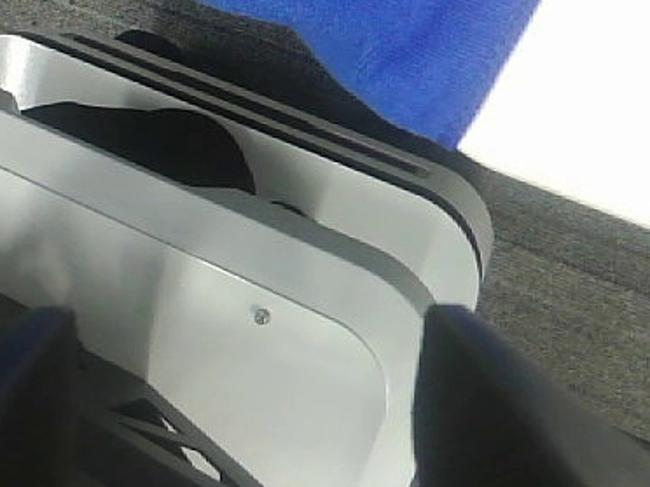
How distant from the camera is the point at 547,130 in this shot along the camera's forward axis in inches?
9.90

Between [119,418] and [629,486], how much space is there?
1.083 feet

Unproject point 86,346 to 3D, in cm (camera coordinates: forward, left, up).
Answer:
(51.3, 14.0, -6.0)

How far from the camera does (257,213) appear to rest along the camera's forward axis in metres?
0.485

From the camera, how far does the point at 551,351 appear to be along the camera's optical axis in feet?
3.740

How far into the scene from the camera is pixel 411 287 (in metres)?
0.474

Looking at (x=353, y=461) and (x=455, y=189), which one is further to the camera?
(x=455, y=189)

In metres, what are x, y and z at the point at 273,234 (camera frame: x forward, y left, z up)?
(0.471, 0.028, 0.005)

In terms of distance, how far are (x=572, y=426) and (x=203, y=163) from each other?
0.467m

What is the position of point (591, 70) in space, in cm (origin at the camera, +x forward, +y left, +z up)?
(24.3, -7.2, 4.8)

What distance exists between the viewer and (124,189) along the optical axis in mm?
492

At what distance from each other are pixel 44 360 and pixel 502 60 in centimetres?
18.0

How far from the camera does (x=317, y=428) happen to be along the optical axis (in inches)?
19.00

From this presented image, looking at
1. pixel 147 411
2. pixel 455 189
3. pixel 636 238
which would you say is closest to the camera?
pixel 147 411

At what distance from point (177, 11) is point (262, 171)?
25.29 inches

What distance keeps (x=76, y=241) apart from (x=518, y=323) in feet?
2.468

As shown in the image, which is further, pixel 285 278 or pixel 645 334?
pixel 645 334

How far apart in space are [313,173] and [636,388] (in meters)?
0.702

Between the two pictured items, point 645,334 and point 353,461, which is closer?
point 353,461

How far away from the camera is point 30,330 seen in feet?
0.347

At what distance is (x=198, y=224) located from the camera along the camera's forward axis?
18.93 inches

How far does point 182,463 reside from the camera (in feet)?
1.135

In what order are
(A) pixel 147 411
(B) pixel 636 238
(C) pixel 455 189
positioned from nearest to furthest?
(A) pixel 147 411 < (C) pixel 455 189 < (B) pixel 636 238
